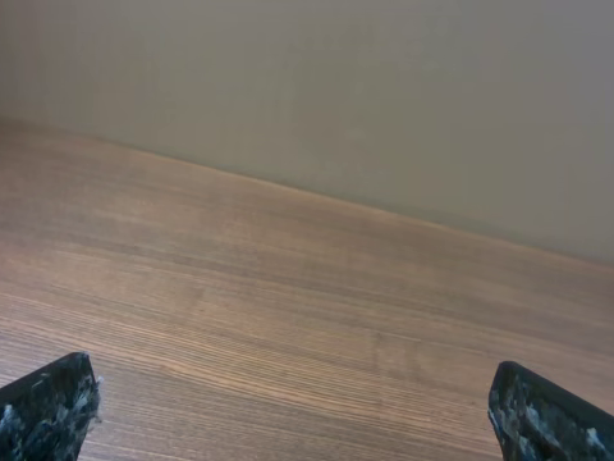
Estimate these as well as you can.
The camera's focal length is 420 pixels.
Operator: Straight-line distance, the point at [267, 136] to the point at [255, 310]? Answer in centimetres.
Robot: Looks like 31.8 centimeters.
Operator: In this photo, does the point at [255, 310] lie less than 20 centimeters from the point the shot was taken from? (Y/N)
Robot: N
Operator: Please verify whether the lens is less than 20 centimeters from the point at [181, 296]. (Y/N)
Robot: N
Operator: Please determine whether the point at [266, 316] is closer to the camera than the point at [120, 110]. (Y/N)
Robot: Y
Operator: In terms of distance to the camera, which is greater: the point at [88, 213] or the point at [267, 136]?
Robot: Farther: the point at [267, 136]
